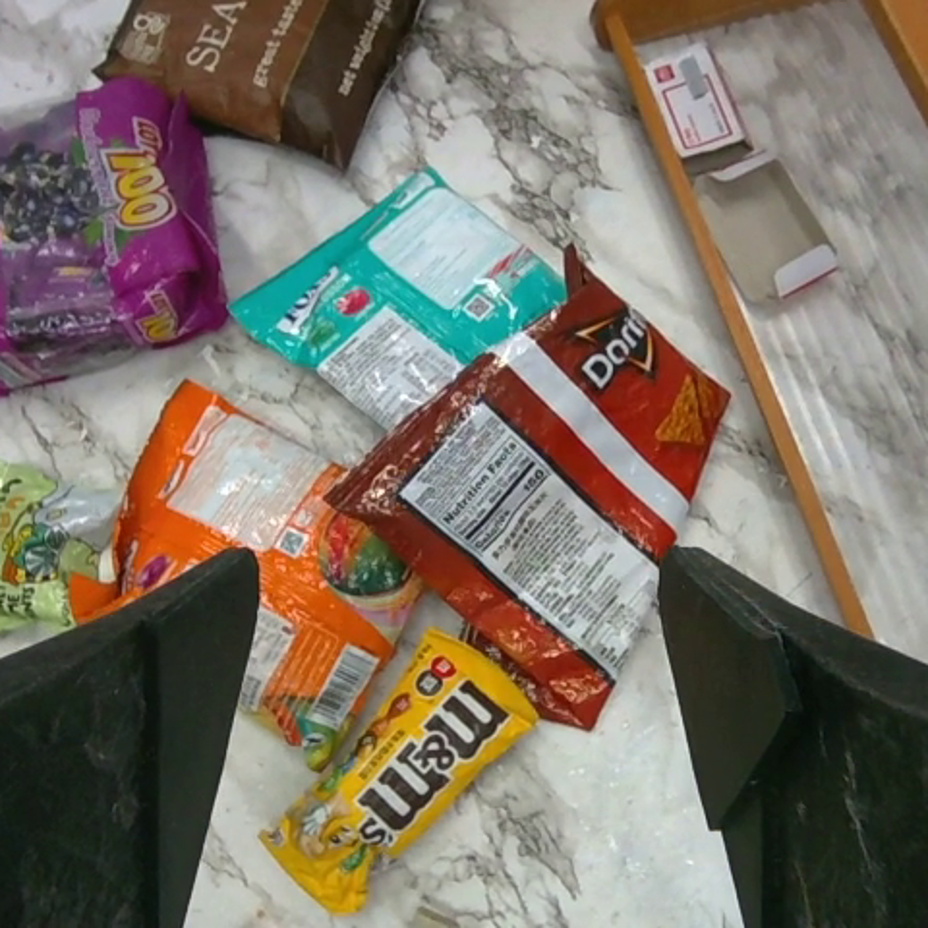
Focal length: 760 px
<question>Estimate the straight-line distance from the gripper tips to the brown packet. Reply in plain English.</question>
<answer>The fingertips are 367mm from the brown packet.</answer>
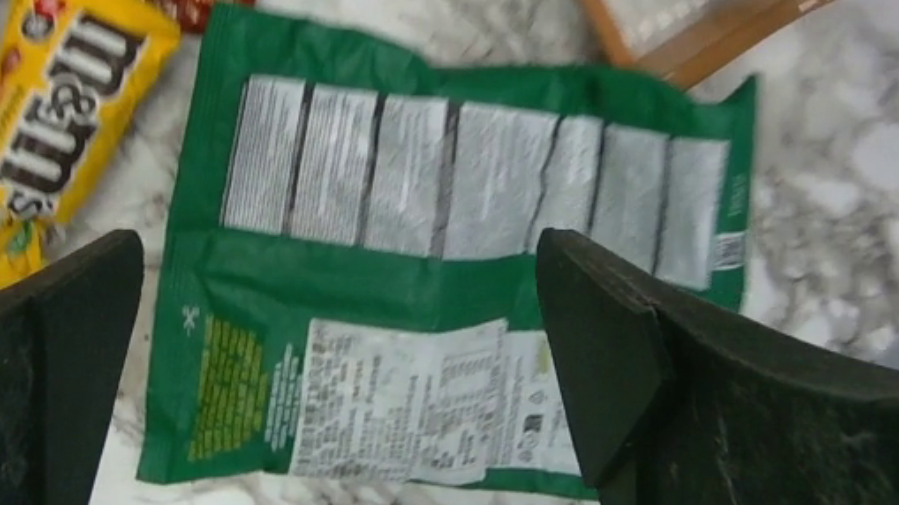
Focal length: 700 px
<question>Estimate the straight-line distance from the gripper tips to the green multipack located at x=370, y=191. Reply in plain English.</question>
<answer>The fingertips are 124mm from the green multipack.</answer>
